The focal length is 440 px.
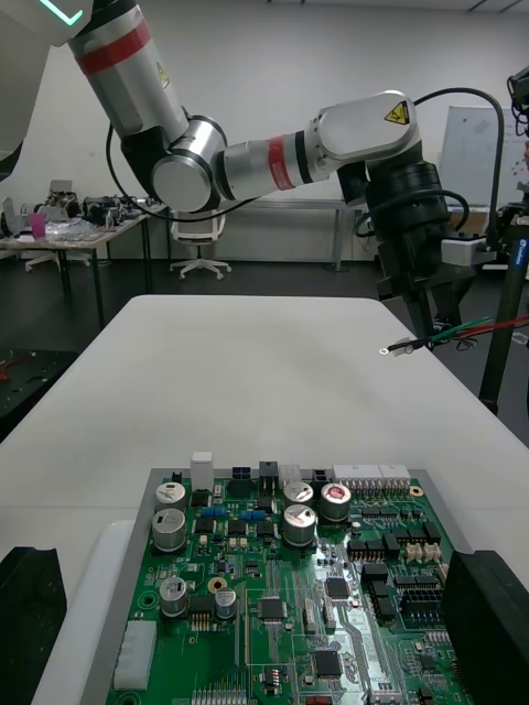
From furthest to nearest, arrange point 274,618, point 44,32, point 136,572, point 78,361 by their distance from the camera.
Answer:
point 78,361 > point 44,32 > point 136,572 > point 274,618

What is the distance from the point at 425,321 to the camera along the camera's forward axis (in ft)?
1.680

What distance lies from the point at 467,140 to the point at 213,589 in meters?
5.185

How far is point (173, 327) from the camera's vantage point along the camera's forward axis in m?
1.022

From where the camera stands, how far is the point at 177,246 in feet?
17.670

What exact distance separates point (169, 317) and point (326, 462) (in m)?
0.665

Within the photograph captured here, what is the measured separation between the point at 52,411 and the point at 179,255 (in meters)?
4.996

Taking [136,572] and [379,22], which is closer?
[136,572]

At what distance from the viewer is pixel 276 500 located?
268 mm

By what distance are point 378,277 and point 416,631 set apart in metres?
5.176

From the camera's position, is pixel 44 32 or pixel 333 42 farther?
pixel 333 42

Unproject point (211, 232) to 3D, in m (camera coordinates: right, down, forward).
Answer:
(-0.500, -1.275, 4.569)

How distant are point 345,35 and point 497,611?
19.216 ft

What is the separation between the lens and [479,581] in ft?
0.269

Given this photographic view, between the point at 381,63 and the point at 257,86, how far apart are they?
1.405 m

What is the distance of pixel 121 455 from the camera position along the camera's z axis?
55.3cm

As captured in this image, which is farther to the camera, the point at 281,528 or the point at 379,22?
the point at 379,22

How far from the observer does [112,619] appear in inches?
7.75

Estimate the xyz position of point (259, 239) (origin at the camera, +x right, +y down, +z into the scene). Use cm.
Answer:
(1.4, -141.6, 537.3)

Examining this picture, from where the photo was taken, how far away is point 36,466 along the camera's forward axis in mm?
527

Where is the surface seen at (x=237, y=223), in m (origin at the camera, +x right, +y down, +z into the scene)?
(-0.256, -1.597, 5.288)

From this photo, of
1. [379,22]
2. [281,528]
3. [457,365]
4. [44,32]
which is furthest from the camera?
[379,22]

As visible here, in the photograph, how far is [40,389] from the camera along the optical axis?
6.325ft
